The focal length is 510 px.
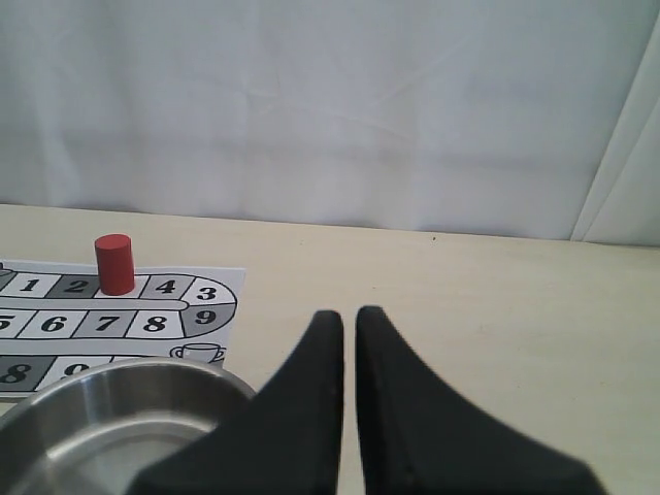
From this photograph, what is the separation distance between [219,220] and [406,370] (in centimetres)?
65.7

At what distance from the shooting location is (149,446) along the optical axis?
359 millimetres

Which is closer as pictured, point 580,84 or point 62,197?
point 580,84

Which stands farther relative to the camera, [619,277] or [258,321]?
[619,277]

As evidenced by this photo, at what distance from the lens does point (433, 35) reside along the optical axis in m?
0.614

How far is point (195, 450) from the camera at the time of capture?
63 millimetres

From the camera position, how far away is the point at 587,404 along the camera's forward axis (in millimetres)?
428

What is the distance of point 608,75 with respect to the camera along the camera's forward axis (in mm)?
633

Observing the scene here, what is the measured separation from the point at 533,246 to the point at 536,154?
0.128m

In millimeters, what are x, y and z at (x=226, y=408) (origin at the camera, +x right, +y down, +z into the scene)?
(-74, 132, 369)

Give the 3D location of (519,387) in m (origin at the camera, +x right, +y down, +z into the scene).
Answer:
(0.164, 0.139, 0.443)

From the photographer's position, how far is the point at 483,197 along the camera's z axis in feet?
2.321

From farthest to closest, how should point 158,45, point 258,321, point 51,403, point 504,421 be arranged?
point 158,45
point 258,321
point 504,421
point 51,403

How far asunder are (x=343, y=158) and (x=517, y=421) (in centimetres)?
39.4

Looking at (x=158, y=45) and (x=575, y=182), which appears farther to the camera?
(x=575, y=182)

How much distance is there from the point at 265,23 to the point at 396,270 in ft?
1.102

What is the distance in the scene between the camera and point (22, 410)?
32.8 centimetres

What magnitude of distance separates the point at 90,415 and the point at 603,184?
661mm

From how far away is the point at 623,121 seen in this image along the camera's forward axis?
0.654 m

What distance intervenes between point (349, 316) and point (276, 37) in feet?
1.129

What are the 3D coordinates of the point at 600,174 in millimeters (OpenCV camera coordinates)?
(364, -69, 687)

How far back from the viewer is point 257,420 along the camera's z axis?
0.232ft

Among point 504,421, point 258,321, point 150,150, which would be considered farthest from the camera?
point 150,150
